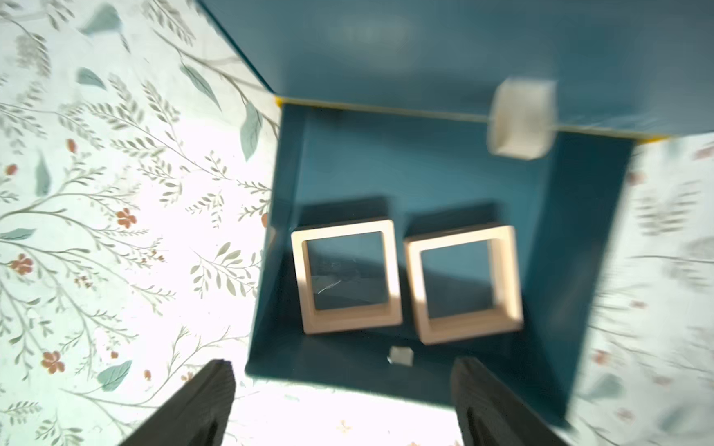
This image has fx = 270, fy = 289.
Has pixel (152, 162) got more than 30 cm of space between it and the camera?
no
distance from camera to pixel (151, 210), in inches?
I'd say 8.0 in.
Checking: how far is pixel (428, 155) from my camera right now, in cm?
Estimated at 19.5 cm.
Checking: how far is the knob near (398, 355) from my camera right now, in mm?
The depth is 186 mm.
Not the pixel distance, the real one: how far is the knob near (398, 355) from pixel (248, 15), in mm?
Roughly 185 mm.
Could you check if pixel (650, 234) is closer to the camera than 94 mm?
no
